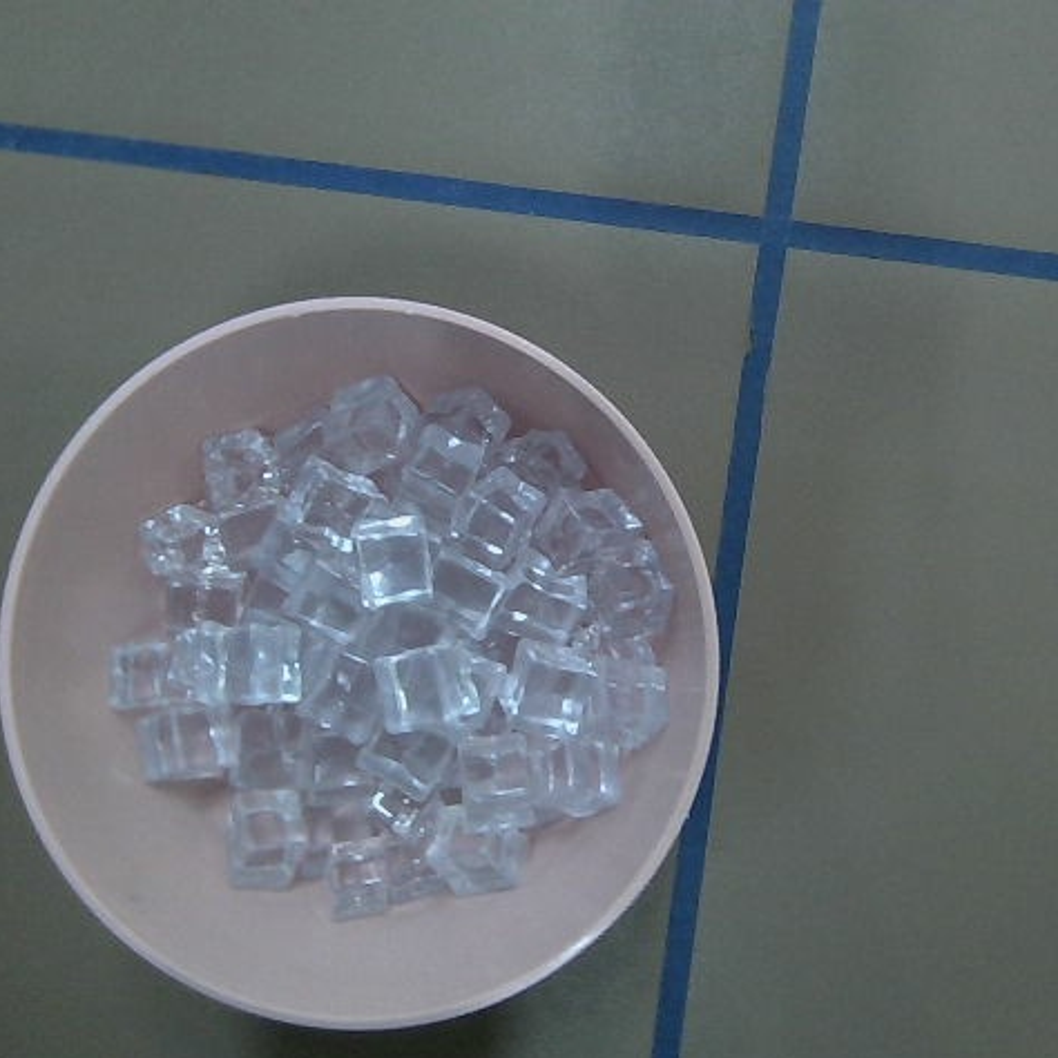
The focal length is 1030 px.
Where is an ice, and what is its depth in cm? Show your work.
Position in the image: (268, 820)
Edge pixels: (267, 791), (267, 887)
Size in the image = 887 - 791 = 96 px
Real size ≈ 3.0 cm
Distance = focal length × real size / size in the image = 1030 × 3.0 / 96 = 32.2 cm
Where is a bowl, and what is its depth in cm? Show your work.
Position in the image: (139, 849)
Edge pixels: (358, 297), (358, 1027)
Size in the image = 1027 - 297 = 730 px
Real size ≈ 20.1 cm
Distance = focal length × real size / size in the image = 1030 × 20.1 / 730 = 28.4 cm
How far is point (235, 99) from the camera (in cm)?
39.0
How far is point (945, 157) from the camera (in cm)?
38.0
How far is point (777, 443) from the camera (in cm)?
37.9
